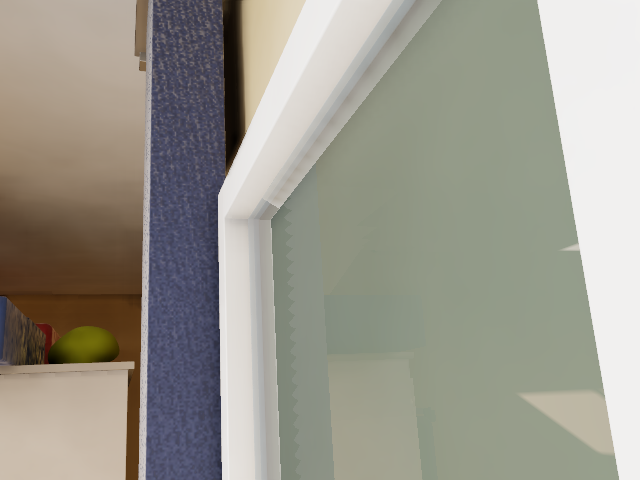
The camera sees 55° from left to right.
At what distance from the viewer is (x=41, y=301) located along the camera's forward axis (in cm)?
402.7

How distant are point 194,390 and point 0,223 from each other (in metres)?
2.152

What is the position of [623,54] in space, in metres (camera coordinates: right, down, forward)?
(0.070, -0.043, 0.141)

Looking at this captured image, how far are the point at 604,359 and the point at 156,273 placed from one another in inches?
26.70

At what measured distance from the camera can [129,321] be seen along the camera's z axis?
4.161 metres

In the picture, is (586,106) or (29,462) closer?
(586,106)

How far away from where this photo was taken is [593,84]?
0.493 ft

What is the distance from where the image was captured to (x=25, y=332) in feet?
6.903

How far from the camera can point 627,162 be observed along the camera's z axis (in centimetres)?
13.9

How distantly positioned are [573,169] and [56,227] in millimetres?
2747

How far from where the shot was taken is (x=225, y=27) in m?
1.081

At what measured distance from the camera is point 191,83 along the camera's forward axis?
0.848m

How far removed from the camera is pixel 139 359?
162.08 inches

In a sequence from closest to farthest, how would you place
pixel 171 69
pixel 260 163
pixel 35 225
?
pixel 260 163 → pixel 171 69 → pixel 35 225

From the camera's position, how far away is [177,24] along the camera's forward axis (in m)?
0.865

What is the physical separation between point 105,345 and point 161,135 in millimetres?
1985

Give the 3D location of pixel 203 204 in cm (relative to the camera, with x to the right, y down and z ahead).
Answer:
(-15.5, -4.7, 80.7)

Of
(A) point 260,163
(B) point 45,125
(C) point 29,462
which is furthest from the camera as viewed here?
(C) point 29,462

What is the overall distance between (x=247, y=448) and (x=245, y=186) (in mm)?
292

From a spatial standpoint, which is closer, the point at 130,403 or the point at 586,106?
the point at 586,106

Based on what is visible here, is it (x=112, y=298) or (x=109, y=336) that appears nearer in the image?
(x=109, y=336)

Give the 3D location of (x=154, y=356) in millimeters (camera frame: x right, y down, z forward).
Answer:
(-201, 141, 738)

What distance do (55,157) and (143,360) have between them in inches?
50.65
